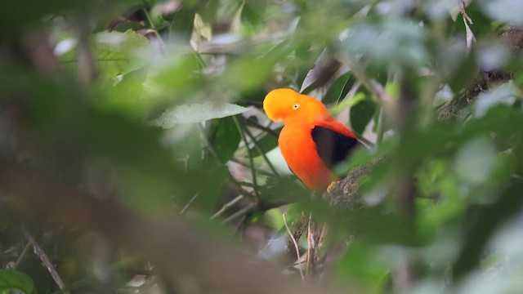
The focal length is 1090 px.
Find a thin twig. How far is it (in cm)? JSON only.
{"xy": [249, 157], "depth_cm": 222.4}
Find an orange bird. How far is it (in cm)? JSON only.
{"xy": [309, 137], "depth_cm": 215.3}
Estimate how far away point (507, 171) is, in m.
1.178
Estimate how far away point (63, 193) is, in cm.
96.4
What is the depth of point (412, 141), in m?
1.117
